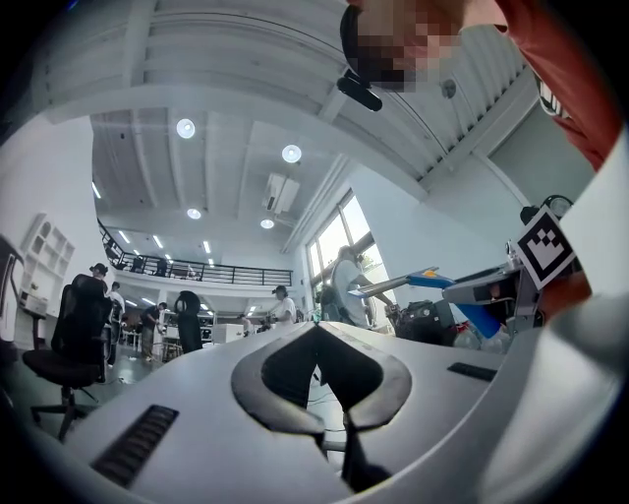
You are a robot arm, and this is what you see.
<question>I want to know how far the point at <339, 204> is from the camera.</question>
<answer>505 cm.</answer>
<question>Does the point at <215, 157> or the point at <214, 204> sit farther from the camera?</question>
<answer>The point at <214, 204>.</answer>
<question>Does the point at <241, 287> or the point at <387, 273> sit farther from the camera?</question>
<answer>The point at <241, 287>.</answer>
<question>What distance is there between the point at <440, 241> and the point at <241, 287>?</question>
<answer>640 cm.</answer>
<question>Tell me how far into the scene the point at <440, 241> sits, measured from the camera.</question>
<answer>195 cm.</answer>
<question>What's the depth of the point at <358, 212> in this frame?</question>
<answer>426 cm.</answer>
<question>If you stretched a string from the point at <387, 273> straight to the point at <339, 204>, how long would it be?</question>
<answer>312 cm.</answer>
